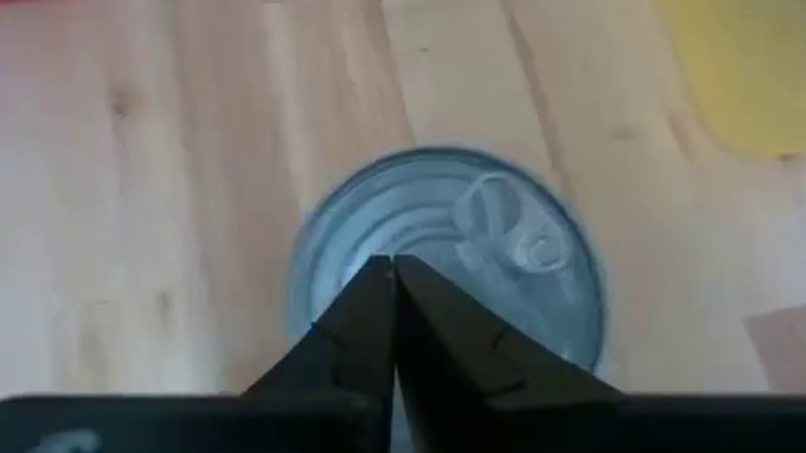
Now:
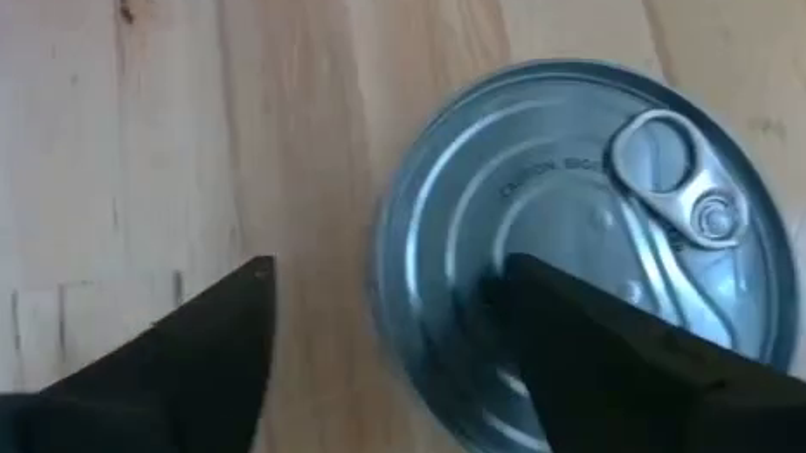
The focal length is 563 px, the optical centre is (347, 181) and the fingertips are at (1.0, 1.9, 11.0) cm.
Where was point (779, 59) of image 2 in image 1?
[634, 78]
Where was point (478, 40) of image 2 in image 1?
[377, 91]
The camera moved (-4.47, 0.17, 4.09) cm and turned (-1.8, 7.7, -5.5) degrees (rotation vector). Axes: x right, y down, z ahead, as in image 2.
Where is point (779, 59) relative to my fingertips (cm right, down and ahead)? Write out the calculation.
Same point in image 1: (634, 78)
Lens distortion: small
Without the rotation = (634, 78) rotated by (1.8, -7.7, 5.5) degrees = (554, 89)
Disparity in x = 554 - 779 = -225 px
Pixels from centre = 554 - 347 = 207 px
Depth = (focal length · move right - pixels from centre · move ahead) / disparity = (563 · (-4.47) - 207 · 4.09) / (-225) = (-2516.61 - 846.63) / (-225) = -3363.24 / (-225) = 14.9 cm
Right of the camera ≈ 11.6 cm
Down from the camera ≈ -3.3 cm
Offset = (right, down, depth) - fingertips = (11.6, -3.3, 14.9) - (1.0, 1.9, 11.0) = (10.6, -5.2, 3.9) cm
Between the fingers? no
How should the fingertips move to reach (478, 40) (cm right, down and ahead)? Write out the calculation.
Same point in image 1: (377, 91)
Lens distortion: small
Without the rotation = (377, 91) rotated by (1.8, -7.7, 5.5) degrees = (311, 72)
Disparity in x = 311 - 478 = -167 px
Pixels from centre = 311 - 347 = -36 px
Depth = (focal length · move right - pixels from centre · move ahead) / disparity = (563 · (-4.47) - (-36) · 4.09) / (-167) = (-2516.61 - (-147.24)) / (-167) = -2369.37 / (-167) = 14.2 cm
Right of the camera = (x - centre x) · depth / focal length = (478 - 347) · 14.2 / 563 = 3.3 cm
Down from the camera = (y - centre y) · depth / focal length = (40 - 181) · 14.2 / 563 = -3.6 cm
Offset = (right, down, depth) - fingertips = (3.3, -3.6, 14.2) - (1.0, 1.9, 11.0) = (2.3, -5.5, 3.2) cm
Between the fingers? no
